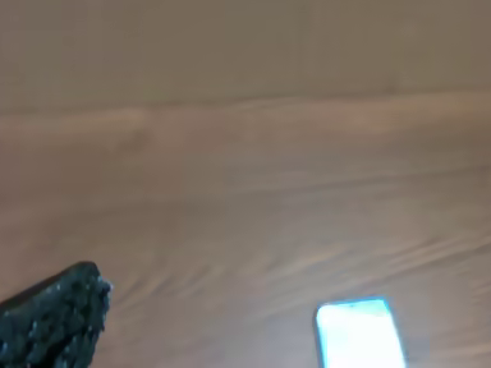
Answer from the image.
Query: The phone at 359,341 — how far ahead of the fingertips along the approach axis, in cm? Round it. Don't use digits.
Result: Twenty centimetres
Query: The gripper must shift which way to line up with the phone at 359,341, left or right?
Result: Right
Query: Compute the up-down displacement of the phone at 359,341 from the gripper's pointing axis in the gripper's frame. Report lengths in cm. Round it. Don't use digits.
Result: Twenty-eight centimetres down
